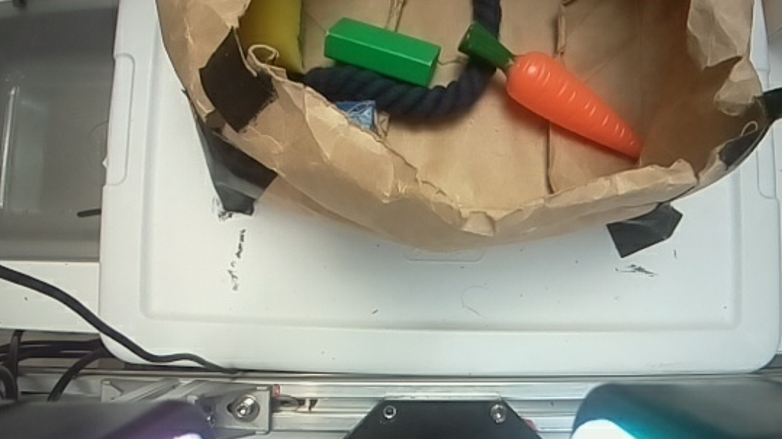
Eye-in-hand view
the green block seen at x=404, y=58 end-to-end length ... 6 cm
